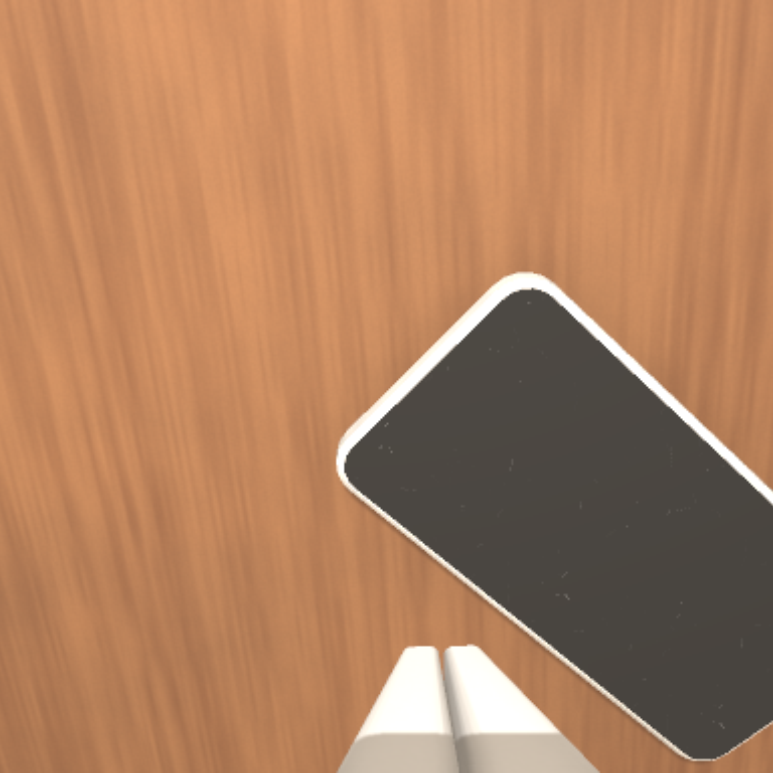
Query: Find: distance between gripper tips and the phone. Reply in plain English.
Result: 12.7 cm from the fingertips.
Query: how about the surface at (x=685, y=79), up or down from the gripper's centerline in the gripper cam? Reply in plain English.
Result: Up, toward the surface at (x=685, y=79).
Query: How far off are the gripper fingertips from the surface at (x=107, y=97)? Reply in plain English.
Result: Roughly 14.7 cm.
Query: Report the distance the surface at (x=685, y=79) lies ahead of the fingertips along the gripper's heading. Reply in plain English.
Result: About 11.2 cm along the axis.
Query: Give the horizontal offset in the image from the fingertips to the surface at (x=685, y=79). Reply in plain English.
Result: About 6.2 cm to the right, I think.
